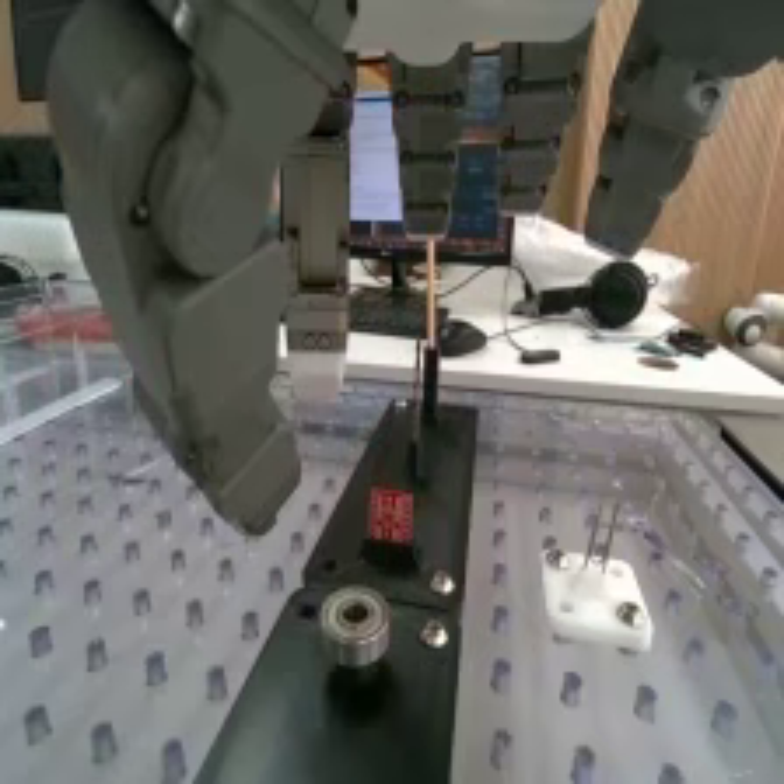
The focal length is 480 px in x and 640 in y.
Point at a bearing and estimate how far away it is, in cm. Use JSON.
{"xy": [355, 628], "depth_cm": 15.4}
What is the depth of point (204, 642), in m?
0.179
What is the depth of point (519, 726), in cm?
15.2
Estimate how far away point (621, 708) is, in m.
0.158
